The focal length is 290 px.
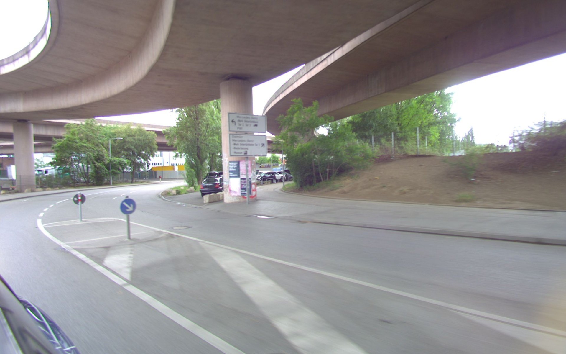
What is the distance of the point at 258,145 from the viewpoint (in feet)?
53.5

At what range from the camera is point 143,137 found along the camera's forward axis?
205 feet

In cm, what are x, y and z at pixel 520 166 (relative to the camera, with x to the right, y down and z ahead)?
(1153, -44, 1401)

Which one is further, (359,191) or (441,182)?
(359,191)

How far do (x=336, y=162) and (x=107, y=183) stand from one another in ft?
164

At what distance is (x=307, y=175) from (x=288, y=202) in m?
6.22

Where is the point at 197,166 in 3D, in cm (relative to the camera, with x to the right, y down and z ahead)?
(-1031, -113, 3757)

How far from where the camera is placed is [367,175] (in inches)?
792

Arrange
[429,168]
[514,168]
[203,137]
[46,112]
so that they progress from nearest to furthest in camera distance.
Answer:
[514,168], [429,168], [46,112], [203,137]

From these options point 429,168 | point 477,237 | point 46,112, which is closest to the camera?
point 477,237

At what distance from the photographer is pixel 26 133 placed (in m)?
38.0

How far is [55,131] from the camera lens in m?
67.1

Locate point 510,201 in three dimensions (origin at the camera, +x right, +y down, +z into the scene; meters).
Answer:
(8.74, 0.95, 11.09)

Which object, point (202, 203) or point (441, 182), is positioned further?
point (202, 203)

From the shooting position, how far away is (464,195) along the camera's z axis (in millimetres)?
12376

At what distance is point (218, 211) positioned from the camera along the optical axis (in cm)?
1463

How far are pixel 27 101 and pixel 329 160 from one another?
31270 mm

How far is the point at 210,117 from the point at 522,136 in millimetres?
31600

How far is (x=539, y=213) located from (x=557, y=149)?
7861mm

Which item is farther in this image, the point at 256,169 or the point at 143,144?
the point at 143,144

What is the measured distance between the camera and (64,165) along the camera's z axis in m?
46.2

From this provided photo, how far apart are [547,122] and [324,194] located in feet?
41.9

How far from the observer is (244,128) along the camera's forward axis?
15.8 metres
